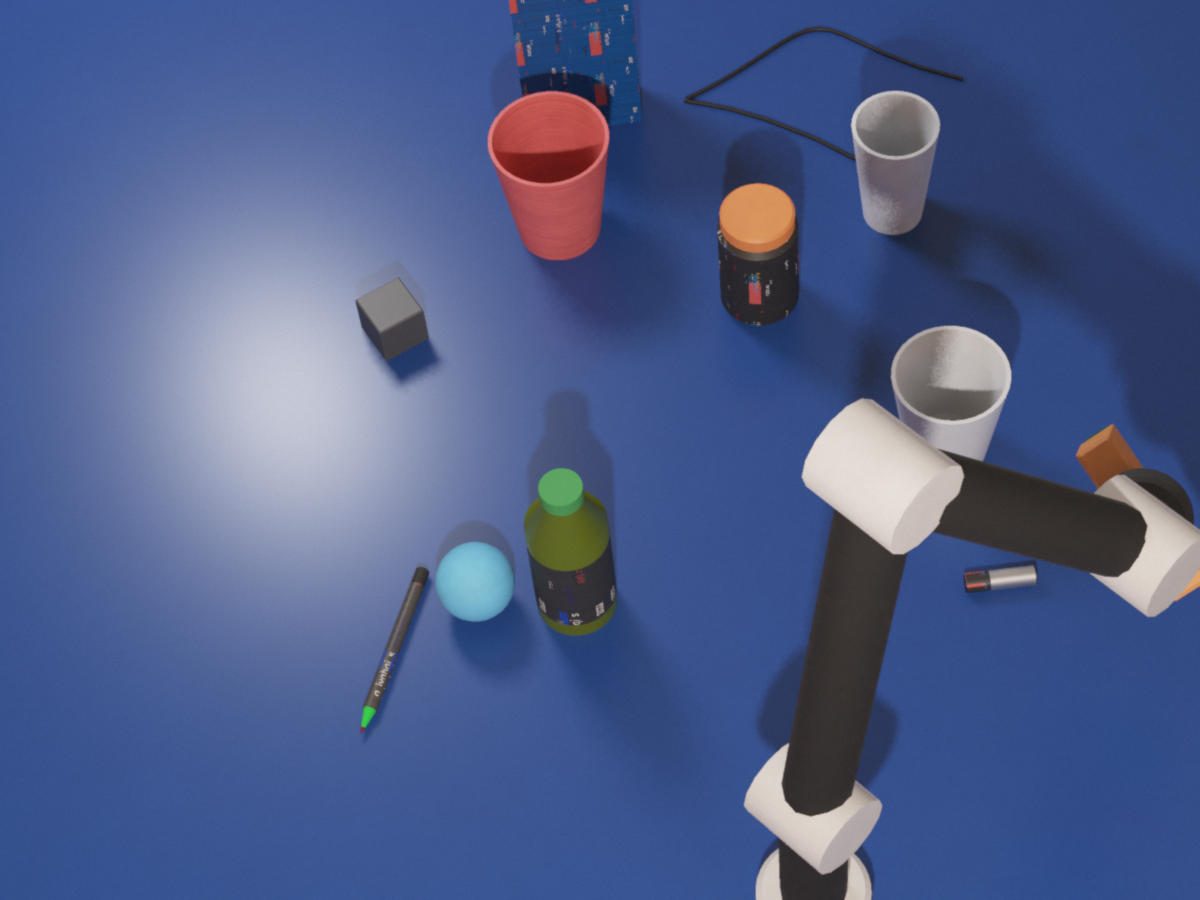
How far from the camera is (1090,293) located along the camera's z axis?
83.96 inches

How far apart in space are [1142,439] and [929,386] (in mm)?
162

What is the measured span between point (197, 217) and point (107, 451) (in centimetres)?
22.6

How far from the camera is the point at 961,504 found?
150.3cm

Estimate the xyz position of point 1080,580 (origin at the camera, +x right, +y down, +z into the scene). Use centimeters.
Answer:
(34.3, 9.3, 199.8)

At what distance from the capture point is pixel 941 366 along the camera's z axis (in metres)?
2.04

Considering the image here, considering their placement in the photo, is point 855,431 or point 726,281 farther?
point 726,281

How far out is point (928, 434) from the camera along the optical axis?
198.9cm

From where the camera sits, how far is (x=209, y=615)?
2030 mm

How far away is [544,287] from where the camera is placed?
7.119 feet

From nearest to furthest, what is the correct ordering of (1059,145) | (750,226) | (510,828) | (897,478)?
(897,478), (510,828), (750,226), (1059,145)

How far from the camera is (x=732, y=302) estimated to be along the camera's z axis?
83.43 inches

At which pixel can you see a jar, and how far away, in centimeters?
(758, 254), 205.9 centimeters

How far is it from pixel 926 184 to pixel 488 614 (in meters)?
0.48

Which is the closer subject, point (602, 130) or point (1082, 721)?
point (1082, 721)

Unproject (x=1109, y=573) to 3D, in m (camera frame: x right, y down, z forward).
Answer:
(0.294, 0.071, 1.612)

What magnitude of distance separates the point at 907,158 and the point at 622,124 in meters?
0.28

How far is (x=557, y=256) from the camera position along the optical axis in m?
2.18
